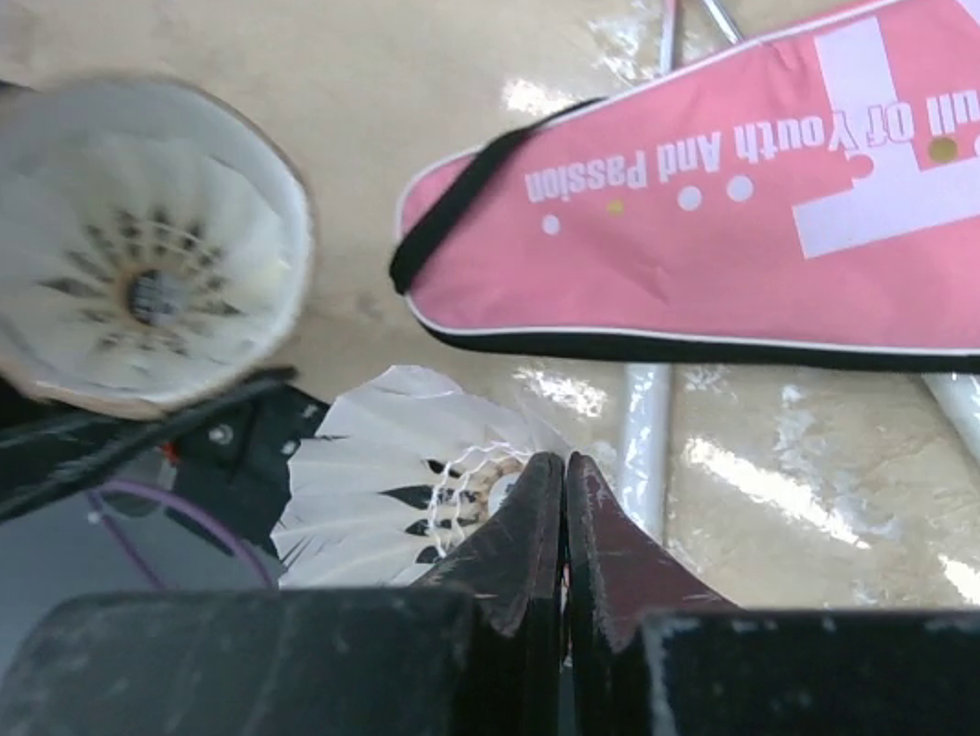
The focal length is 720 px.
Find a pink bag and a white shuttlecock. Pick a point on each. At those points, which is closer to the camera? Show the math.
Pink bag: pixel (898, 180), depth ≈ 31.2 cm
White shuttlecock: pixel (144, 226), depth ≈ 14.9 cm
Compare the depths: 14.9 < 31.2
Answer: white shuttlecock
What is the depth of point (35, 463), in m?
0.16
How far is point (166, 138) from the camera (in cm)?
14.6
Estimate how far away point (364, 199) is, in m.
0.45
